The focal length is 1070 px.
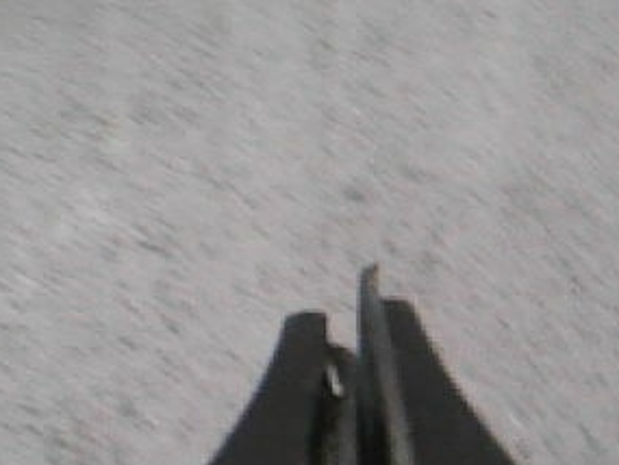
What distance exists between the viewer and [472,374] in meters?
0.270

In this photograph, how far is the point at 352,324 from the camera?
0.357 ft

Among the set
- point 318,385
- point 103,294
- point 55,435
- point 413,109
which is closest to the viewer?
point 318,385

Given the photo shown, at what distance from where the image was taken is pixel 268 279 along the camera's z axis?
0.295 m

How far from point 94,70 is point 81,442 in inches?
6.47

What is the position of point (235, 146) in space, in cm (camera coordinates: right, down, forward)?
(-2.4, -2.7, 34.2)

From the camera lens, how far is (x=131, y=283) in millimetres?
292

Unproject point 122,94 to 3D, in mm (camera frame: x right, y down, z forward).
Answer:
(-64, -47, 365)

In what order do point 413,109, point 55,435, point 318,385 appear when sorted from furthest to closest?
point 413,109 → point 55,435 → point 318,385

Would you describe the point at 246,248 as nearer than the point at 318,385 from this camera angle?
No

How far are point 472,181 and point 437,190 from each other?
0.012 metres

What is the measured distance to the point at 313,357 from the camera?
0.333ft

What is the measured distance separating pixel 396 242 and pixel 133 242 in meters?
0.074

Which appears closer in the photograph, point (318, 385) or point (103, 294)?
point (318, 385)

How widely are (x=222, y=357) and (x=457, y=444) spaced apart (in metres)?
0.189

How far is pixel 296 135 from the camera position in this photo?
34.9cm

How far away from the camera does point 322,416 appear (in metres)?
0.093

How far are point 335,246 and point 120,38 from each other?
0.464ft

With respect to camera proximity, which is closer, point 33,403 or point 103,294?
point 33,403

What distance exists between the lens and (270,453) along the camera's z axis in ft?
0.284

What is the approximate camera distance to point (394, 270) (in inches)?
11.74

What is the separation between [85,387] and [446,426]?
18.8cm

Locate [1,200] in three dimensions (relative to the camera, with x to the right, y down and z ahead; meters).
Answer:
(-0.090, -0.010, 0.318)
